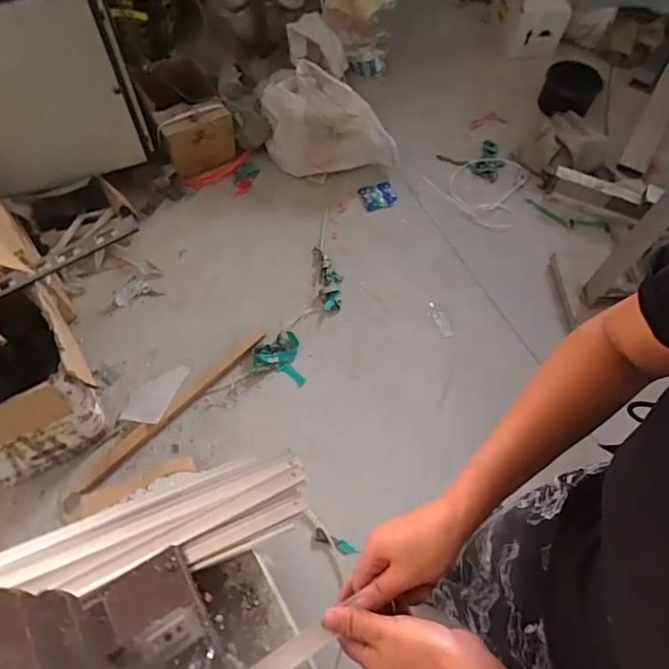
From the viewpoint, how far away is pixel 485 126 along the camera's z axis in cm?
196.3

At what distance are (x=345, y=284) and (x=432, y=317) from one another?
314 millimetres

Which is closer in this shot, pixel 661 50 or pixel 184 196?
pixel 184 196

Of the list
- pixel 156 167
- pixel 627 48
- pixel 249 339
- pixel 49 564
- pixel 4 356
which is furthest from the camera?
pixel 627 48

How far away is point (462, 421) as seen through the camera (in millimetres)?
1509

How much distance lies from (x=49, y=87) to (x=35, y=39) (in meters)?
0.157

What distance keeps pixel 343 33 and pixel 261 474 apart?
76.72 inches

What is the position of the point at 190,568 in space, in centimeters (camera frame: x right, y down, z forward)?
(-14.0, 22.8, 49.4)

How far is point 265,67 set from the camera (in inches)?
85.92

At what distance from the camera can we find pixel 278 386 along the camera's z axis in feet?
5.138

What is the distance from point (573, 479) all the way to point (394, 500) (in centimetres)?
97.7

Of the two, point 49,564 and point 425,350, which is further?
point 425,350

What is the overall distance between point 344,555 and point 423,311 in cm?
79.3

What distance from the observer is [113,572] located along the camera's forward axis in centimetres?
48.4

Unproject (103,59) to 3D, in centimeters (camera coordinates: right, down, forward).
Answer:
(-64.2, -76.3, 141.2)

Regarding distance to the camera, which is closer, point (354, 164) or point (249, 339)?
point (249, 339)

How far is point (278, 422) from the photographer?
1.528m

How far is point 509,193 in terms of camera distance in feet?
6.149

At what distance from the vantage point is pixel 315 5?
1.932m

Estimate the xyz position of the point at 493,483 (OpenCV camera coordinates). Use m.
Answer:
(0.134, 0.126, 0.429)

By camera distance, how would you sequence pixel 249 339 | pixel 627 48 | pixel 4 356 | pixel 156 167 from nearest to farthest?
pixel 4 356
pixel 249 339
pixel 156 167
pixel 627 48

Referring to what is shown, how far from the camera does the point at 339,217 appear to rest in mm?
1833

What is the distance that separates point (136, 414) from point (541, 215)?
1508 mm
